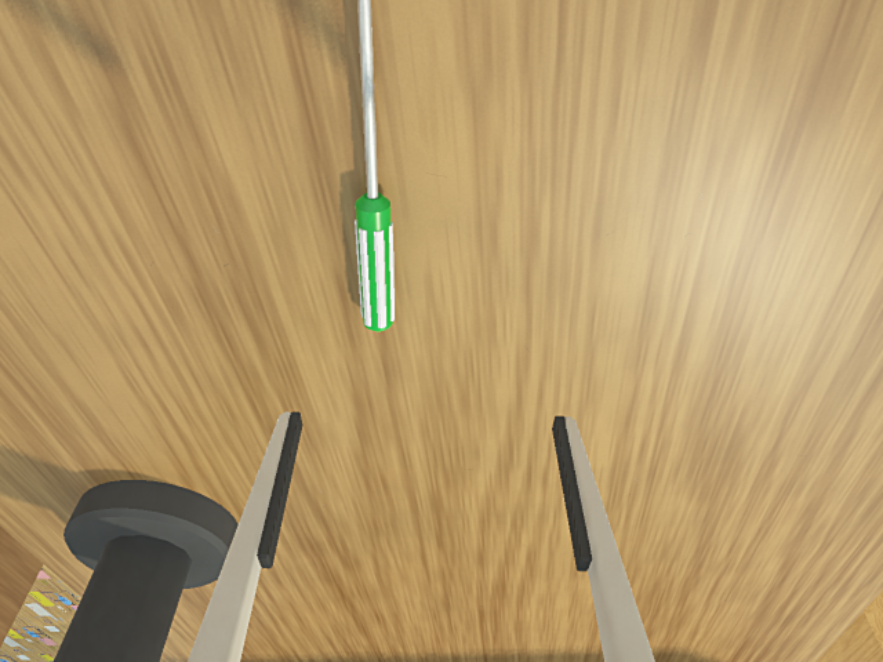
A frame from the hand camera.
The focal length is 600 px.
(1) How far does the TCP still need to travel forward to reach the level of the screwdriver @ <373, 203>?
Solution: Looks like 2.9 inches.
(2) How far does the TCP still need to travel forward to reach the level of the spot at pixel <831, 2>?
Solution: Looks like 3.2 inches.
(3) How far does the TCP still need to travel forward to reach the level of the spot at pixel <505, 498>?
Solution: Looks like 3.3 inches.
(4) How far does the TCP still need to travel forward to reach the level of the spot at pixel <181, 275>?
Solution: Looks like 3.3 inches.
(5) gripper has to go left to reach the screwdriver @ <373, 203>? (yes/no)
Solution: Yes
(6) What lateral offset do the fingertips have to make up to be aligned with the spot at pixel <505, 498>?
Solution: I'd say 1.5 inches right.
